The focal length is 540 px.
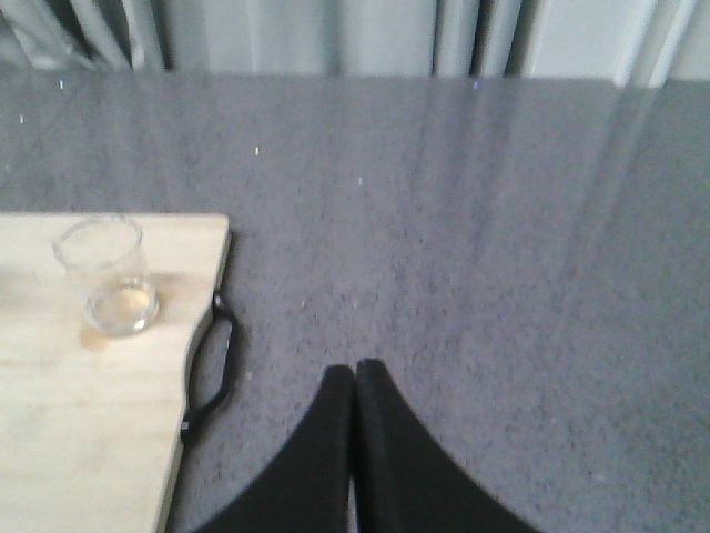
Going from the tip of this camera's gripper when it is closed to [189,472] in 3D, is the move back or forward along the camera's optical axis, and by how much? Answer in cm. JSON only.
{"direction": "forward", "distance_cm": 18.1}

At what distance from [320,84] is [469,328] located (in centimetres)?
42.8

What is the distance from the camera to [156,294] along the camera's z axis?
0.378 metres

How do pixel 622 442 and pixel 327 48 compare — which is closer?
pixel 622 442

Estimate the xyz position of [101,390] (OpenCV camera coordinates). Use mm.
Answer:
(-148, 78, 315)

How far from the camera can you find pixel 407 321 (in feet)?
1.280

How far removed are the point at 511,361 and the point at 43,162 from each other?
0.476 meters

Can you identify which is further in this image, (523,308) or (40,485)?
(523,308)

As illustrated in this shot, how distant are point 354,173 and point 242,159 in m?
0.117

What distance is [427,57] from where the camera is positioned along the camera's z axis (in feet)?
2.318

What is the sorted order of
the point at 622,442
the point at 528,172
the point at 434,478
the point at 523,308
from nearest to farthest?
1. the point at 434,478
2. the point at 622,442
3. the point at 523,308
4. the point at 528,172

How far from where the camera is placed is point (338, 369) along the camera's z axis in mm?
109

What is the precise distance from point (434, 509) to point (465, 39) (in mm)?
715

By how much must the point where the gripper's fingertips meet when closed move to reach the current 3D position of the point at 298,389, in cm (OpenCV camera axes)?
(-3.9, 5.3, 22.5)

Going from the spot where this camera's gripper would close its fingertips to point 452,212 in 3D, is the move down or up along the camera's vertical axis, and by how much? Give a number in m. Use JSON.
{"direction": "up", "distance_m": 0.070}

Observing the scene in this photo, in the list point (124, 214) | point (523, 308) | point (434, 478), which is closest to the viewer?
point (434, 478)

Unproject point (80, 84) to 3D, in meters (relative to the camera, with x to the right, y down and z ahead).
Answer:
(-0.340, -0.207, 0.668)

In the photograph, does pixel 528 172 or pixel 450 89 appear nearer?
pixel 528 172

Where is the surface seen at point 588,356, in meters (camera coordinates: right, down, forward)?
(0.156, 0.069, 0.372)

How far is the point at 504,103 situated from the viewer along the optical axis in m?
0.672

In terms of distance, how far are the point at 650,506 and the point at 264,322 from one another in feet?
0.841

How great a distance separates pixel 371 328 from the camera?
0.384 metres

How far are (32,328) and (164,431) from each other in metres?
0.127

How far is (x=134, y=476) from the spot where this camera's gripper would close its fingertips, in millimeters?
210

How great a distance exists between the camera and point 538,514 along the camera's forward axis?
0.288 m

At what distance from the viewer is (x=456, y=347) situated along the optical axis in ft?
1.225

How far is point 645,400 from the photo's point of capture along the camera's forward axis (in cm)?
34.6
